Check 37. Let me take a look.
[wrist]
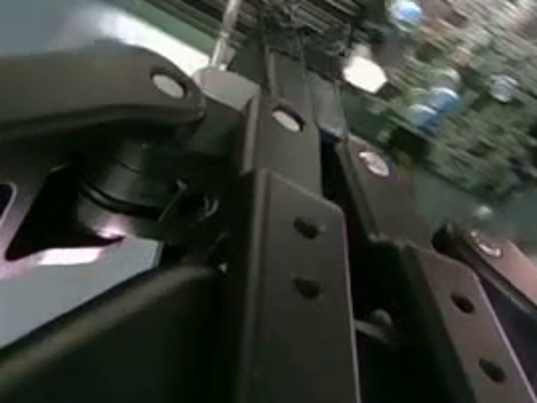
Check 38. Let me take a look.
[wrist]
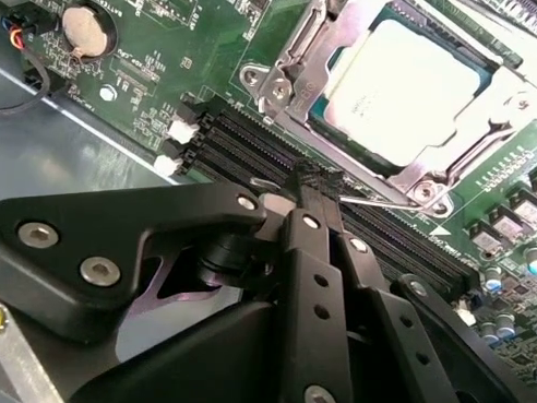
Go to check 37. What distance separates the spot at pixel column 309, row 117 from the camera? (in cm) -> 12.6
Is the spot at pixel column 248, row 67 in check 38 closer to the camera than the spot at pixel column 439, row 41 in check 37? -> yep
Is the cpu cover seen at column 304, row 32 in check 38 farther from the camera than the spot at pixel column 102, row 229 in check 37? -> yep
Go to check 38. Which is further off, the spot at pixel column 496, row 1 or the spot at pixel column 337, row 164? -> spot at pixel column 337, row 164
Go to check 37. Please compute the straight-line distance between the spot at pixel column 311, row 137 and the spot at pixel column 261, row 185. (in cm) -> 2.7
